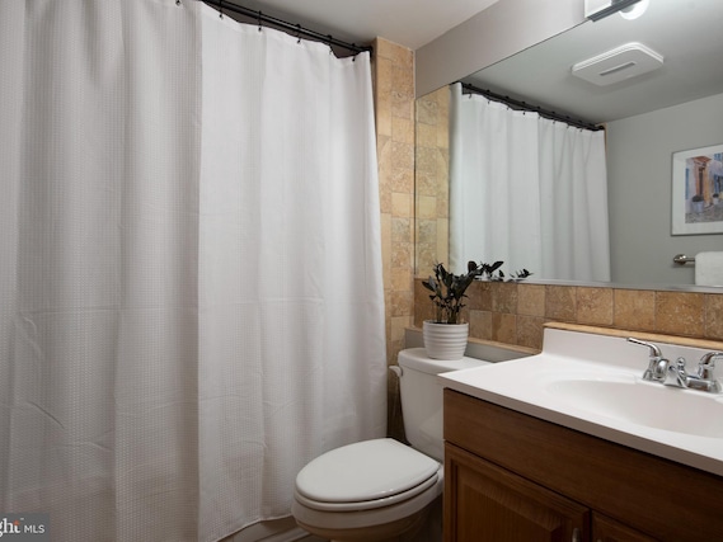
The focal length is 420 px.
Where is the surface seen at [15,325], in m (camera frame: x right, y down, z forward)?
(-0.97, 0.15, 1.20)

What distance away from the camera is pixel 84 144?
51.0 inches

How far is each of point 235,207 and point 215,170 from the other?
14cm

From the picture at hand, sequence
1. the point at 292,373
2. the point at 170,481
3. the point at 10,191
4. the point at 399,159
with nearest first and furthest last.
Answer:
1. the point at 10,191
2. the point at 170,481
3. the point at 292,373
4. the point at 399,159

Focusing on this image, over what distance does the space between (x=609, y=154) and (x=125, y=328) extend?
5.33ft

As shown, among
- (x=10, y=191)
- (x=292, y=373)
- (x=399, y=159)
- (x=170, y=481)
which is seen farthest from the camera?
(x=399, y=159)

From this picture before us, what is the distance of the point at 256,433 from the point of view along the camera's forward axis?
157 cm

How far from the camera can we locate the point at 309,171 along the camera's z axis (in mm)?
1700

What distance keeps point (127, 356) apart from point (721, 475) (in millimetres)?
1464

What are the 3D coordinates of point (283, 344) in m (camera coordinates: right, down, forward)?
(-0.30, 0.29, 1.64)

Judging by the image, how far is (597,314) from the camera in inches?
52.6

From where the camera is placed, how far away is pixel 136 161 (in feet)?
4.45

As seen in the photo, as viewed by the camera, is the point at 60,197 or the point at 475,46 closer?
the point at 60,197

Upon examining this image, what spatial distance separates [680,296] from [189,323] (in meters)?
1.50

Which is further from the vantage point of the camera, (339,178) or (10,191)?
(339,178)

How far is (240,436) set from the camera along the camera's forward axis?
1.54 meters

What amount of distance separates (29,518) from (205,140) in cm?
125

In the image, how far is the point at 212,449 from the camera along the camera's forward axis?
58.1 inches

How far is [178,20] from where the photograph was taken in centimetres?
143

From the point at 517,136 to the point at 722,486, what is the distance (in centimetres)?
134

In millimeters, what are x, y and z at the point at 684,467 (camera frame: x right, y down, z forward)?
(531, 324, 686)

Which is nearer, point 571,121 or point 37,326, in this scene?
point 37,326

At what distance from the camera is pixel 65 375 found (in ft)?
4.13
